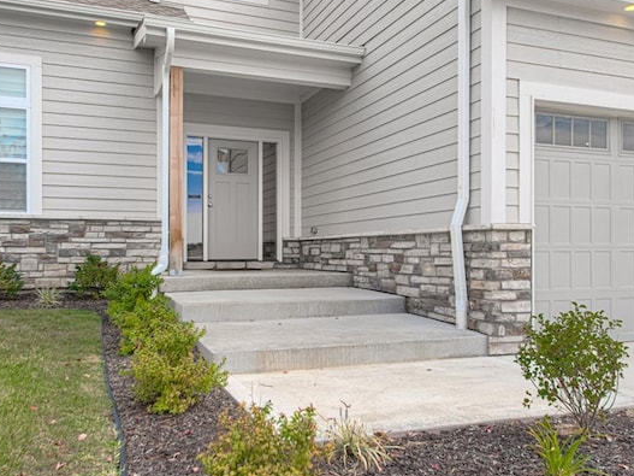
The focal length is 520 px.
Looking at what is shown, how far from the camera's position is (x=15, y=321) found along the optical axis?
4.93 m

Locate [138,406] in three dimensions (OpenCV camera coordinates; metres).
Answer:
(-1.00, 0.95, 2.90)

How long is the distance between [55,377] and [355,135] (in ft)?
14.7

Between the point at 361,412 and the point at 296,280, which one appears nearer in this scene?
the point at 361,412

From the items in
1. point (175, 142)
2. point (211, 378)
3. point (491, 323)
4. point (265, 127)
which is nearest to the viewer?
point (211, 378)

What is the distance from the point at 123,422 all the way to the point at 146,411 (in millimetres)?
161

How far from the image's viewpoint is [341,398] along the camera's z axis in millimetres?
3186

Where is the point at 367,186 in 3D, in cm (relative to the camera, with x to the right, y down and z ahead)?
(60, -61, 626)

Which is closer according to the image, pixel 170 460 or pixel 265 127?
pixel 170 460

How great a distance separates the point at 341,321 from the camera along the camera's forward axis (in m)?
4.95

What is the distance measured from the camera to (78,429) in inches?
101

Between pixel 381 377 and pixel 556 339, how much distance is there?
140 centimetres

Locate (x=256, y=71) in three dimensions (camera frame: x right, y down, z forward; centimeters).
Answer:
(-73, -201, 631)

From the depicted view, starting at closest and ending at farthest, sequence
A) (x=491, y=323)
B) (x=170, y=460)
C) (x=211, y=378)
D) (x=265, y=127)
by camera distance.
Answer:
(x=170, y=460) < (x=211, y=378) < (x=491, y=323) < (x=265, y=127)

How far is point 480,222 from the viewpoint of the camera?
4.48 m

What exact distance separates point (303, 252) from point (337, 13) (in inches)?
133

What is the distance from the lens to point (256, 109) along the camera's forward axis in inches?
313

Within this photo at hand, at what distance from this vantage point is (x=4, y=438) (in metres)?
2.42

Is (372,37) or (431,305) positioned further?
(372,37)

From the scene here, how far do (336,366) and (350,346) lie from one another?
0.19m

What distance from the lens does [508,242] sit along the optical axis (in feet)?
14.5

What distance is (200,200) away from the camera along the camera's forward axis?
7.93 metres

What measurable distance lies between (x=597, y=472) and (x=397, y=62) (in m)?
4.53
